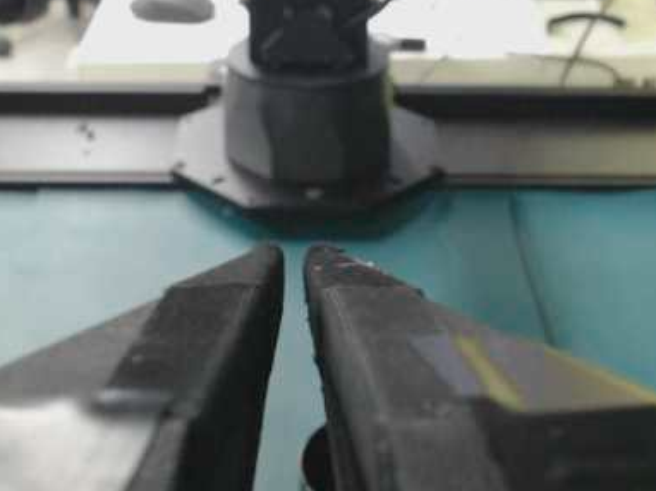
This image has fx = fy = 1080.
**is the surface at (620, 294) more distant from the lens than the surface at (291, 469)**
Yep

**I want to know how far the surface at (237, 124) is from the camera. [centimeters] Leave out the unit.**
77.4

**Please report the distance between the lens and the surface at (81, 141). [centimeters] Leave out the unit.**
90.0

